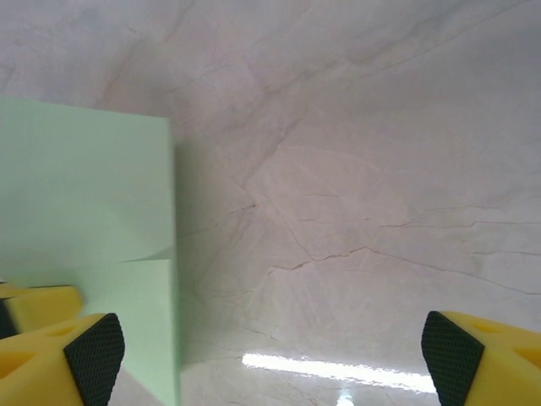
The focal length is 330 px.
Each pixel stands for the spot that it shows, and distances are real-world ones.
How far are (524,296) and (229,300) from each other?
0.602 feet

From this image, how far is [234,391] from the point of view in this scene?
9.83 inches

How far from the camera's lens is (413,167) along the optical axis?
19.6cm

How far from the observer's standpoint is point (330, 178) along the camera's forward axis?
0.218 metres

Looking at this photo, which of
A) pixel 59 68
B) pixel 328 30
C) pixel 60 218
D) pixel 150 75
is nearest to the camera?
pixel 60 218

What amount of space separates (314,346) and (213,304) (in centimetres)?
8.4

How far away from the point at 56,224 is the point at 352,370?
0.673 ft

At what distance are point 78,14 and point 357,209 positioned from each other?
13.28 inches

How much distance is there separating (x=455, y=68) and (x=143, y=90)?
24.3 cm

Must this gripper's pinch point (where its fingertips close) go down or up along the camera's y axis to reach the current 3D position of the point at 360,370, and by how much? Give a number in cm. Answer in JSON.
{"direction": "down", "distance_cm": 7.0}

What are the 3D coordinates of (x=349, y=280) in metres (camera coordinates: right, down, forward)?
(0.053, 0.049, 0.212)

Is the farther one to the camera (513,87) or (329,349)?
(329,349)

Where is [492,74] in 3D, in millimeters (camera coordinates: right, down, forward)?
(123, -70, 179)

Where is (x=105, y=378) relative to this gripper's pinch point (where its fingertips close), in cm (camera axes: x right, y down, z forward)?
(-4.3, 1.0, -0.8)

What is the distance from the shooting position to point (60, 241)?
0.198m

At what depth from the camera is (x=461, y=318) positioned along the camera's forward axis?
0.269 ft

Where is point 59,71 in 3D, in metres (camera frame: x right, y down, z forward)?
(-0.218, -0.140, 0.346)

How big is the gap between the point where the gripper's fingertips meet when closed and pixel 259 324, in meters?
0.157

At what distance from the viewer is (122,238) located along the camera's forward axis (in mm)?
207

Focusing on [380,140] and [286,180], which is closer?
[380,140]

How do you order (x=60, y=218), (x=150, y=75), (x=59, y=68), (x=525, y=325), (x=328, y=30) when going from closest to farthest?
(x=525, y=325)
(x=60, y=218)
(x=328, y=30)
(x=150, y=75)
(x=59, y=68)

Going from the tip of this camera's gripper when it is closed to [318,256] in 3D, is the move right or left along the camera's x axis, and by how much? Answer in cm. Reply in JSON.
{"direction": "right", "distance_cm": 3.3}

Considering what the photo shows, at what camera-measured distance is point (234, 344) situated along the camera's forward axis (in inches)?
9.84

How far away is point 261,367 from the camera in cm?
24.0

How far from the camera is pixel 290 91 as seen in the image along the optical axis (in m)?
0.231

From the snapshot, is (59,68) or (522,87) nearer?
(522,87)

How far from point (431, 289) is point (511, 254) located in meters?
0.045
